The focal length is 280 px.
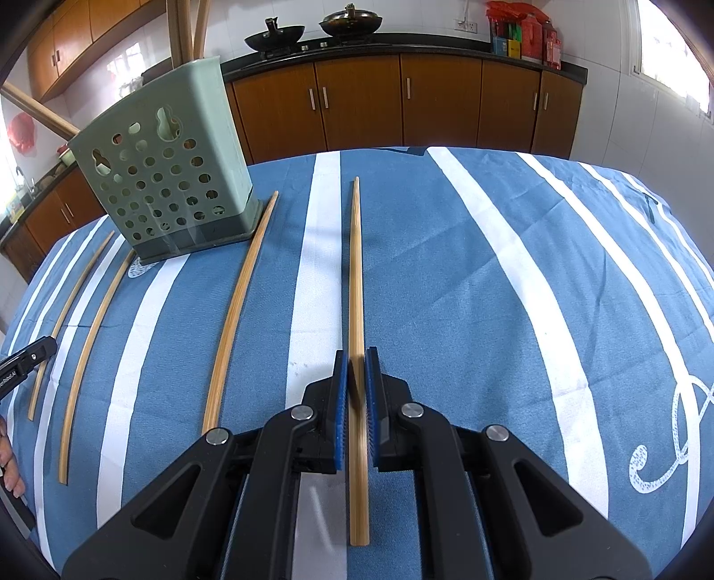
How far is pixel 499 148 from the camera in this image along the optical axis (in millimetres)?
1242

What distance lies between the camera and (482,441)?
0.063m

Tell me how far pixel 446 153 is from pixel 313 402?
0.300 meters

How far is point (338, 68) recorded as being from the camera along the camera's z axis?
0.904 metres

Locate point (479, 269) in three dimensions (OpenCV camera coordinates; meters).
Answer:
(0.077, -0.013, 0.161)

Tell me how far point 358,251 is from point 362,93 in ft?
3.918

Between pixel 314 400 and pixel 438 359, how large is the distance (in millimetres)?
65

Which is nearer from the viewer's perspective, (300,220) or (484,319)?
(484,319)

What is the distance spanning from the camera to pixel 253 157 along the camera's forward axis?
1182 millimetres

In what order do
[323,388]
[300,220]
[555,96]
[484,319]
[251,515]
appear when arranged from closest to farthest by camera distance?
[251,515] < [323,388] < [484,319] < [300,220] < [555,96]

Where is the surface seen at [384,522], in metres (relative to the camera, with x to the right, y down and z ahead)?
(0.011, 0.092, 0.080)

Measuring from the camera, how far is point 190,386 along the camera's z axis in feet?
0.410

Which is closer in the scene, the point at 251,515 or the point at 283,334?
the point at 251,515

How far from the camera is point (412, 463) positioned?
6.6 cm

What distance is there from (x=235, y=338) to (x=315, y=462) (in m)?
0.099

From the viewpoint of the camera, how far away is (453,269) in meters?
0.163

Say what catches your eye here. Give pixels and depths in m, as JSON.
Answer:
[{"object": "pale green perforated holder", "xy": [165, 179], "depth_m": 0.149}]

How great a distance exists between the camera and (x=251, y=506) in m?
0.043
